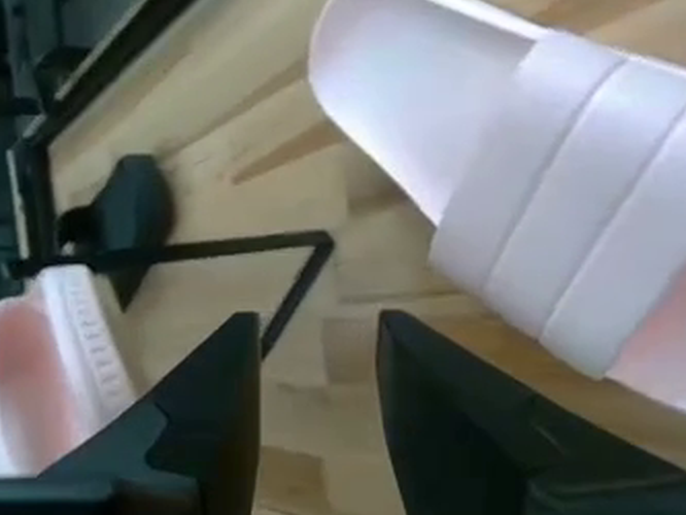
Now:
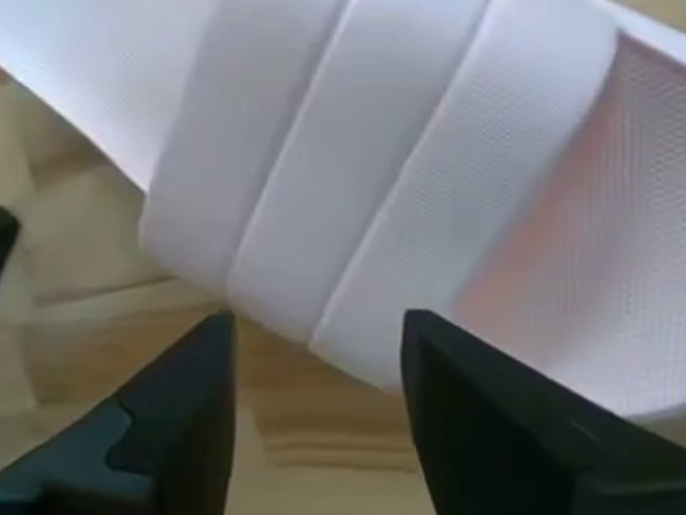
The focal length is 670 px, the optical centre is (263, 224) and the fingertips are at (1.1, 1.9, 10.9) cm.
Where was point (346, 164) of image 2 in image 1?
[573, 216]
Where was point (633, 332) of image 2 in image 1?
out of view
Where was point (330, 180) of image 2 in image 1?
[561, 226]
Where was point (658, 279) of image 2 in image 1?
out of view
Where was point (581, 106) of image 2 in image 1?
out of view
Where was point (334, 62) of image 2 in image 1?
[571, 147]
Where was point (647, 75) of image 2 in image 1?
out of view
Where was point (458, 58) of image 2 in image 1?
[656, 149]
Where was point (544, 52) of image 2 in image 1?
out of view
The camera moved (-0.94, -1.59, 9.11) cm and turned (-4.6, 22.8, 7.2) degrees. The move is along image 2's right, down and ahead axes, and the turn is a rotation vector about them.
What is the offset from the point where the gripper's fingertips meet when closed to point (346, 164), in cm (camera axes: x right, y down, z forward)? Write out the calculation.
In image 1: (573, 216)
Lens distortion: small
Without the rotation = (573, 216) rotated by (4.6, -22.8, -7.2) degrees = (282, 145)
Shift in x = 282 - 346 = -64 px
Pixels from centre = 282 - 263 = 19 px
Depth = (focal length * move right - pixels from centre * move ahead) / shift = (670 * (-0.94) - 19 * 9.11) / (-64) = (-629.8 - 173.09) / (-64) = -802.89 / (-64) = 12.5 cm
Right of the camera = (x - centre x) * depth / focal length = (346 - 263) * 12.5 / 670 = 1.5 cm
Down from the camera = (y - centre y) * depth / focal length = (164 - 224) * 12.5 / 670 = -1.1 cm
Offset = (right, down, depth) - fingertips = (1.5, -1.1, 12.5) - (1.1, 1.9, 10.9) = (0.4, -3.0, 1.6) cm
Between the fingers? no
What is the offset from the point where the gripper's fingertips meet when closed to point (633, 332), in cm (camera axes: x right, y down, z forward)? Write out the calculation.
In image 1: out of view, so can't triangulate
Depth ≈ 14.0 cm
Right of the camera = (x - centre x) * depth / focal length = (633 - 263) * 14.0 / 670 = 7.7 cm
Down from the camera = (y - centre y) * depth / focal length = (332 - 224) * 14.0 / 670 = 2.3 cm
Offset = (right, down, depth) - fingertips = (7.7, 2.3, 14.0) - (1.1, 1.9, 10.9) = (6.6, 0.4, 3.1) cm
Between the fingers? no
